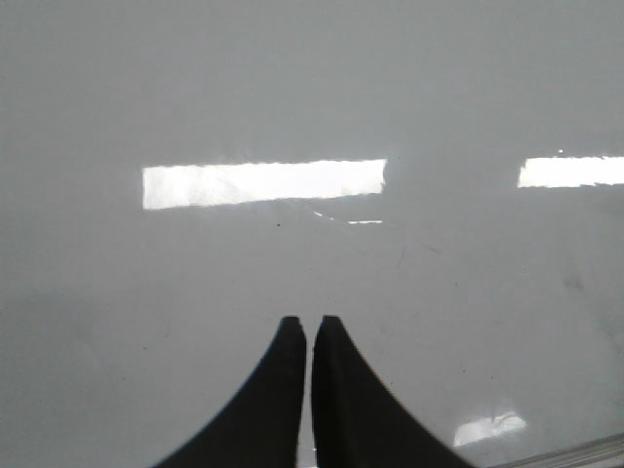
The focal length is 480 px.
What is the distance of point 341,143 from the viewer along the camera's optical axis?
30.5 cm

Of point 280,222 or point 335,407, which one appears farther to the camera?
point 280,222

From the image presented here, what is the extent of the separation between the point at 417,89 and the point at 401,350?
18.4 centimetres

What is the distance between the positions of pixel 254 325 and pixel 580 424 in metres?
0.211

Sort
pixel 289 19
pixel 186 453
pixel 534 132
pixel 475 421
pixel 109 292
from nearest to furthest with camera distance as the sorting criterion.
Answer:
1. pixel 186 453
2. pixel 109 292
3. pixel 475 421
4. pixel 289 19
5. pixel 534 132

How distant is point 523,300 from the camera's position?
1.029 ft

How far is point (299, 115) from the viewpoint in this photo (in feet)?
0.985

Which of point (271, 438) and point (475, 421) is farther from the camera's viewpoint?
point (475, 421)

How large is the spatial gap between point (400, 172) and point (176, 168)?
5.53 inches

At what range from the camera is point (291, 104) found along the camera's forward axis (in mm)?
301

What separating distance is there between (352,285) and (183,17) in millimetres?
192

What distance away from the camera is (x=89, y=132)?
0.257m

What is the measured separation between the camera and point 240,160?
27.6cm

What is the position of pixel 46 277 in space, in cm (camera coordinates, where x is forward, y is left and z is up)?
(22.8, 12.5, -3.0)

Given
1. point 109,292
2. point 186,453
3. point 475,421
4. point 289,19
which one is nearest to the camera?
point 186,453

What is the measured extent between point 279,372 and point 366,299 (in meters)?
0.190

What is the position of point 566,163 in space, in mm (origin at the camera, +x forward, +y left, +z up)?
(378, -198, 40)

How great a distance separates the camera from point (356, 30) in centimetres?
34.4

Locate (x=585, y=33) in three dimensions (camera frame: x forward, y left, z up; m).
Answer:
(0.436, -0.245, 0.162)

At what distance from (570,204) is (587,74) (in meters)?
0.134

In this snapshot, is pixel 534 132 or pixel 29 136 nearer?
pixel 29 136

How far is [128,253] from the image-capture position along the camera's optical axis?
0.240 m

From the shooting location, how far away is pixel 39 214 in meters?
0.236
